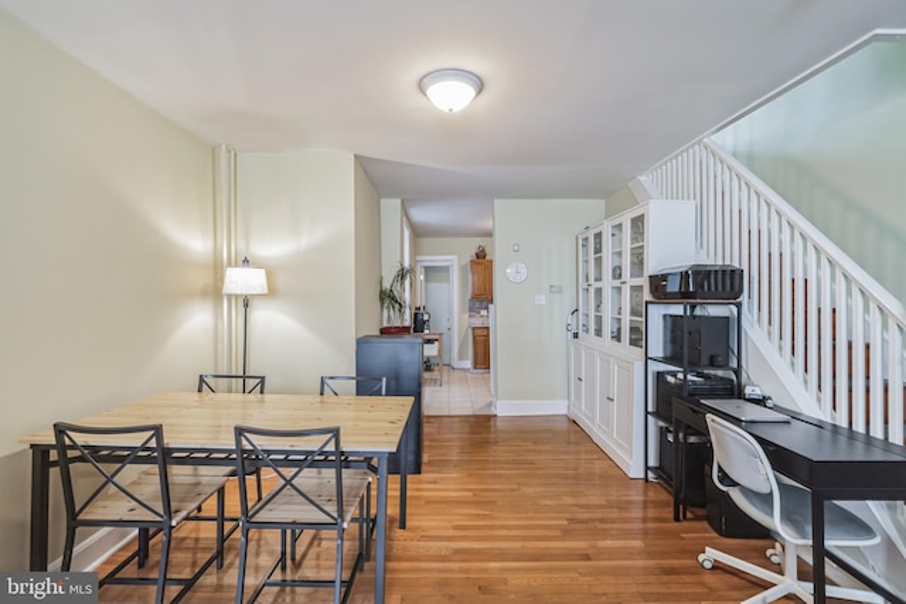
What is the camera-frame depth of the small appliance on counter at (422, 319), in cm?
566.8
